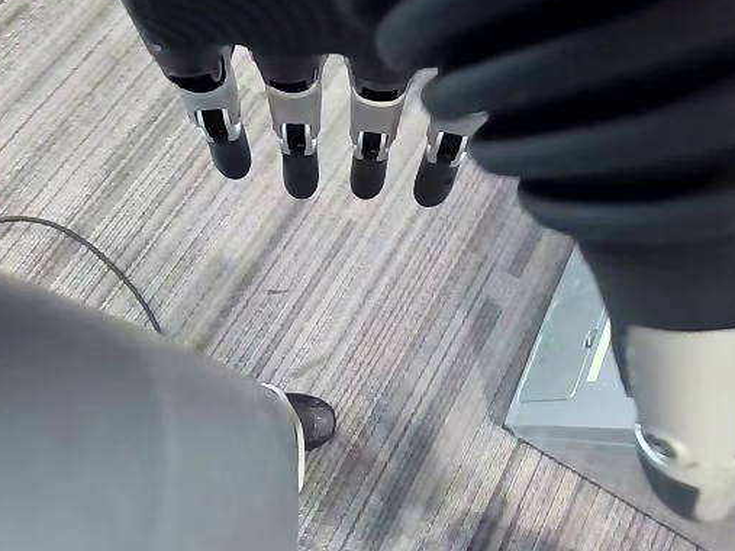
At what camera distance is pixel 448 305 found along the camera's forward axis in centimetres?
58.5

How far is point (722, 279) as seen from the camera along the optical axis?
0.249 feet

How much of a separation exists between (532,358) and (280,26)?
1.869ft

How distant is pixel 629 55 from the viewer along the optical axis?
63 mm

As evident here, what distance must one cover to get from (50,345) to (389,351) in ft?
1.48

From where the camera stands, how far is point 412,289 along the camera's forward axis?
0.58m

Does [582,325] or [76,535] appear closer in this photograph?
[76,535]

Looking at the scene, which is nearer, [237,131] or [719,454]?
[719,454]

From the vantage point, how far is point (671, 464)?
10.8 centimetres

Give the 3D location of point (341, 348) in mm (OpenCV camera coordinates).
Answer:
(-33, 92, 539)

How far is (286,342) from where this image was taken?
52.8 centimetres

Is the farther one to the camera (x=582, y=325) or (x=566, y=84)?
(x=582, y=325)

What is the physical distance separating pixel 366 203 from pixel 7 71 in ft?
1.56

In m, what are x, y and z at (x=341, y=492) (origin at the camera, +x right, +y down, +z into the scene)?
(-0.030, 0.250, 0.487)

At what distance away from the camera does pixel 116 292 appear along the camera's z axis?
50.9cm

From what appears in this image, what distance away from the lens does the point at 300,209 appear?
1.935 feet

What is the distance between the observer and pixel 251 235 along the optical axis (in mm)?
565

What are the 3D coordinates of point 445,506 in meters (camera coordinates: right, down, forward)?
(0.093, 0.276, 0.503)

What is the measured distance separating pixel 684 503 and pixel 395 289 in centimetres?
46.7

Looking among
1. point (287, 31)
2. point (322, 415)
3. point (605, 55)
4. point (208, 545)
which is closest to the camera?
point (605, 55)

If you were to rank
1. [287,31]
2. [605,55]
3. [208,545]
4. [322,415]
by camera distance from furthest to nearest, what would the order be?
[322,415] > [208,545] > [287,31] > [605,55]

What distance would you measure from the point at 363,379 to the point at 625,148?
0.49 metres

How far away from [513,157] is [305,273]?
0.49 meters
